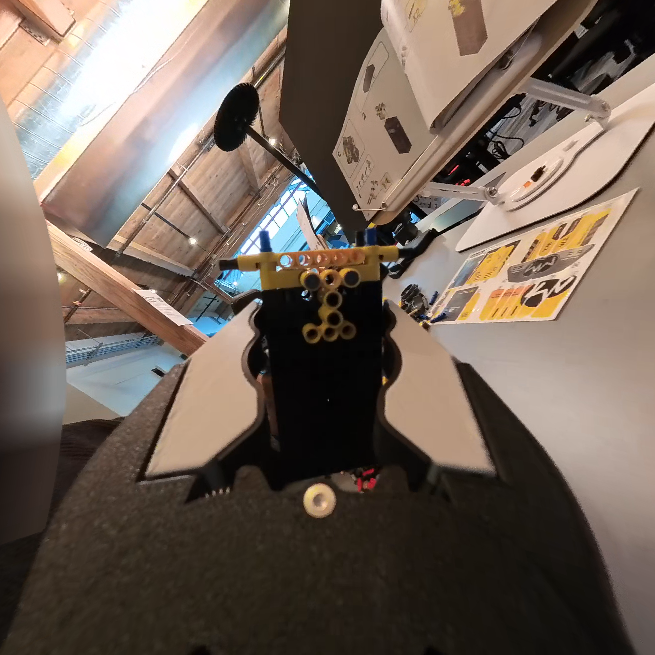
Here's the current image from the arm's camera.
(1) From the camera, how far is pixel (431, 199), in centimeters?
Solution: 361.0 centimeters
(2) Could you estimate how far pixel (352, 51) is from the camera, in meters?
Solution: 0.325 meters
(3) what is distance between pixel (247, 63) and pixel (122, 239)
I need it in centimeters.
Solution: 274.0 centimeters
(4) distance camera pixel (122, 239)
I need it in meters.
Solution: 3.769 meters
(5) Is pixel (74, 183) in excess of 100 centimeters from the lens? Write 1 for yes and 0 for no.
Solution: 1
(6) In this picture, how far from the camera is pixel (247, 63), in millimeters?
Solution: 2409 millimeters
